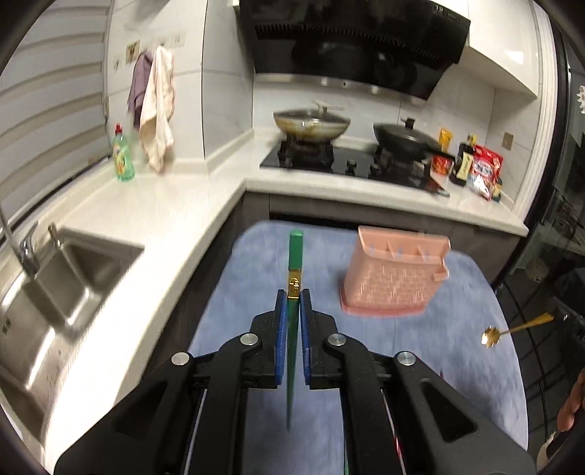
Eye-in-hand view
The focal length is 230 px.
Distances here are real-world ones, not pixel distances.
straight-line distance the point at (328, 283) to the point at (442, 300): 27.2 cm.
the point at (288, 216) range from camera: 77.6 cm.
camera depth of the point at (368, 198): 68.4 cm.
distance from camera to the point at (328, 283): 44.1 cm.
distance from camera to the point at (199, 354): 29.7 cm.
viewer distance to the point at (442, 300): 41.3 cm.
spatial distance the point at (437, 216) to the point at (281, 102): 92.8 cm.
